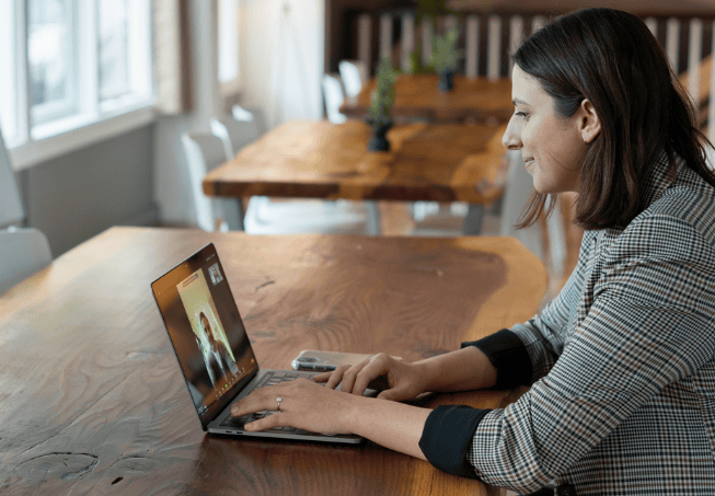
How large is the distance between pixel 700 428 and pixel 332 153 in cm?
238

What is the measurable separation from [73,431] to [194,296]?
9.1 inches

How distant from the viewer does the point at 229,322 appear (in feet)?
4.85

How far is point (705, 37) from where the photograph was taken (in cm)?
850

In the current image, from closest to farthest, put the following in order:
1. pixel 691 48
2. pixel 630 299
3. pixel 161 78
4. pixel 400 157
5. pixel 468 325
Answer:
pixel 630 299, pixel 468 325, pixel 400 157, pixel 161 78, pixel 691 48

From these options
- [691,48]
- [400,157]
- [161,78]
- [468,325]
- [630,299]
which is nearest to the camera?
[630,299]

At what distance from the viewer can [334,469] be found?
1244 millimetres

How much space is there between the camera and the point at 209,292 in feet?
4.66

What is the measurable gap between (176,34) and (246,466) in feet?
15.9

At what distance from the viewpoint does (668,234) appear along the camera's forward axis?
1235 mm

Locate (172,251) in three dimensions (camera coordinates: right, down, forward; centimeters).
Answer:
(-42, 1, 236)

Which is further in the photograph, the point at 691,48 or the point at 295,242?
the point at 691,48

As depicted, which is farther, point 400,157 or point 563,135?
point 400,157

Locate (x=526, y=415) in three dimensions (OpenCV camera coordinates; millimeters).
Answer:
(191, 190, 1220)

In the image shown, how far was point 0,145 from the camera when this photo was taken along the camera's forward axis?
340 centimetres

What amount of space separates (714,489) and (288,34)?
23.3 feet

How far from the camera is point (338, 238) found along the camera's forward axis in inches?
99.4

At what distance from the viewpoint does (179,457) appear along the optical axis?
127 cm

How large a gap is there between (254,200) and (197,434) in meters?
2.60

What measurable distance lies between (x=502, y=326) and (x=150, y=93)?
4.48 meters

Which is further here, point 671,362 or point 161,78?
point 161,78

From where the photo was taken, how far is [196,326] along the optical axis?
53.4 inches

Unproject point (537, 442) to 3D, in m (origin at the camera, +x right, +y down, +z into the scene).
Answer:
(0.20, 0.22, 1.21)
